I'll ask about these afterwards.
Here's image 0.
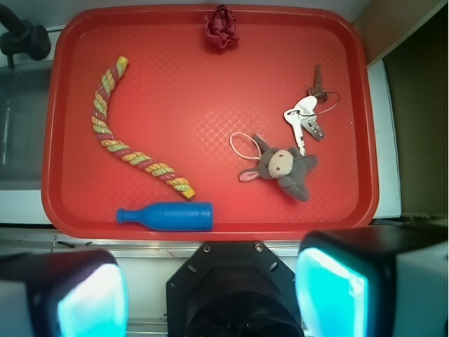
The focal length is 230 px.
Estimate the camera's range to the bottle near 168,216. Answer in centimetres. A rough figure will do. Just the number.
25
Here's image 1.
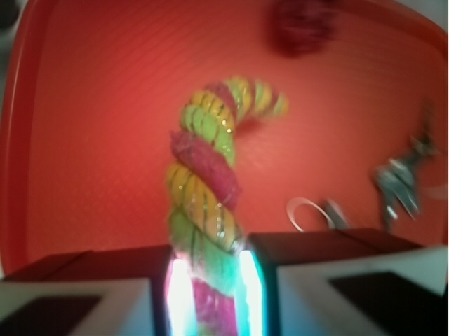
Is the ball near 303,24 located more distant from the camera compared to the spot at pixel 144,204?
No.
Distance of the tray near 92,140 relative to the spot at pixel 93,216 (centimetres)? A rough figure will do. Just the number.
6
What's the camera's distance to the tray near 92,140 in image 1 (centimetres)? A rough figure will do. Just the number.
18
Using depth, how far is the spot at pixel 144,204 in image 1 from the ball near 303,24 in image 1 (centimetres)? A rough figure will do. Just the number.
17
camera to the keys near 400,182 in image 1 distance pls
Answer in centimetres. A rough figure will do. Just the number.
19
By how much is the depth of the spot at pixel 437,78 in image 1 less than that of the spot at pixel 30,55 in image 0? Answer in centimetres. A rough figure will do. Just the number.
11
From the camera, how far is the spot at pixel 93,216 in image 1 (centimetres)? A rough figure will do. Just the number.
18
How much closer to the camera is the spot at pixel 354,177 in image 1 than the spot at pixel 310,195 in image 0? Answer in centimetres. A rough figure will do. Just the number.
10
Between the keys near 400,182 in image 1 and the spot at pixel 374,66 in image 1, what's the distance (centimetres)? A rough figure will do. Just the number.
10
